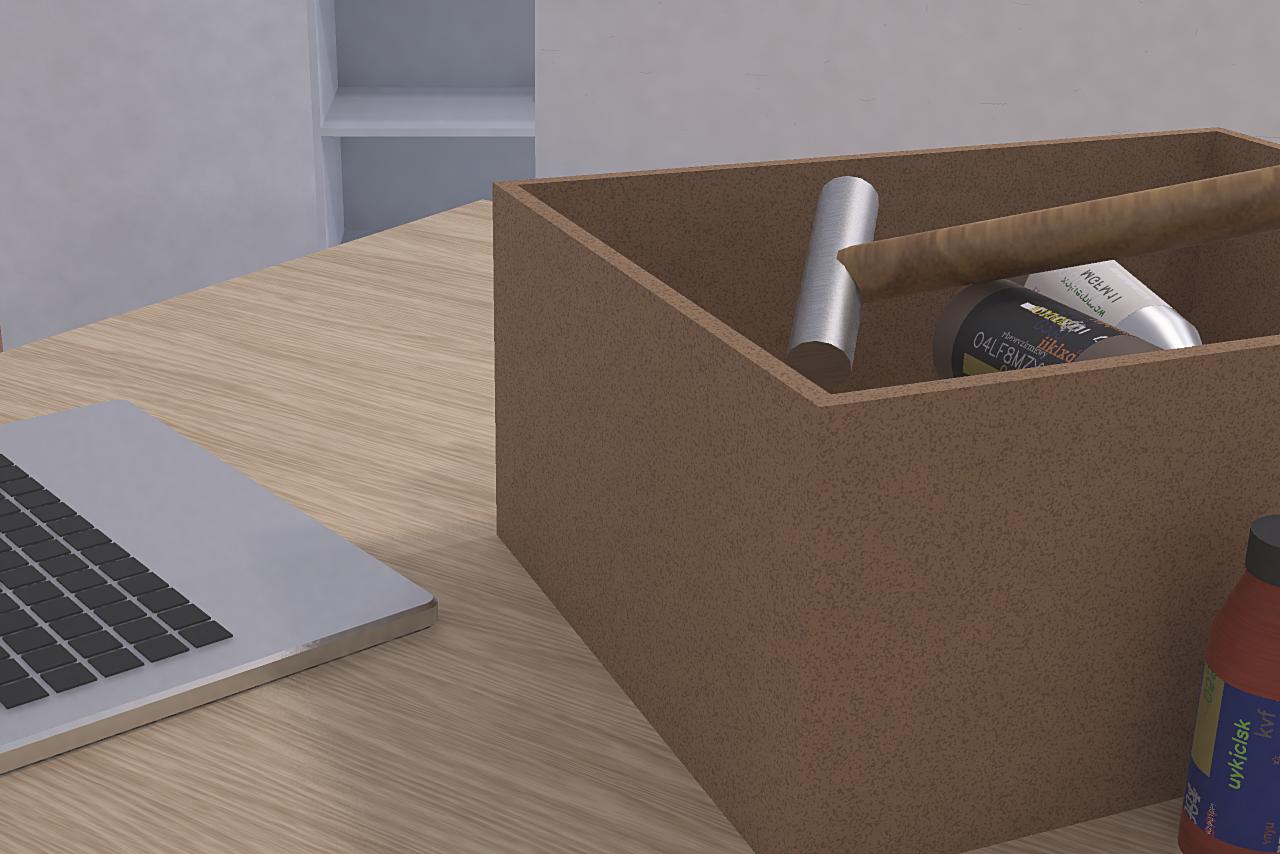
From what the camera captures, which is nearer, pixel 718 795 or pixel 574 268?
pixel 718 795

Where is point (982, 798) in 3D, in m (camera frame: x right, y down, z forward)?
(0.115, 0.125, 0.582)

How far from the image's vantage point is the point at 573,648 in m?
0.72

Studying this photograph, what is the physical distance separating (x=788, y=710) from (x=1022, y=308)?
22.2 cm

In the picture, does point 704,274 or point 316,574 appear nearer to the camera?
point 316,574

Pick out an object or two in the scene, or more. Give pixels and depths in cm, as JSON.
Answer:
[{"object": "hammer", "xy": [997, 250], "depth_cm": 69.9}]

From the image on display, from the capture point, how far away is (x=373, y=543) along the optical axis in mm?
808

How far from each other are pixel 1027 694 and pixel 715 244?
0.992 ft

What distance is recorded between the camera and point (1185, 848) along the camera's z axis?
0.59 m

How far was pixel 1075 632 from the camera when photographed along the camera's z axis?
1.877 ft

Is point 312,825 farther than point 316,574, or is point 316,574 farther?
point 316,574

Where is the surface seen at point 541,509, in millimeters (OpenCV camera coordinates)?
(-43, 36, 752)

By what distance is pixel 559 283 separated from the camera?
694mm

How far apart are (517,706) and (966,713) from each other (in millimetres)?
188

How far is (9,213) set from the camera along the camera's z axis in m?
2.98

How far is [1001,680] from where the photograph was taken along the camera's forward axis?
56.7 centimetres

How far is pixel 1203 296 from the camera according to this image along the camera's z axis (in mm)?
921

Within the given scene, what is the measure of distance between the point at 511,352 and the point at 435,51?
5.051 ft
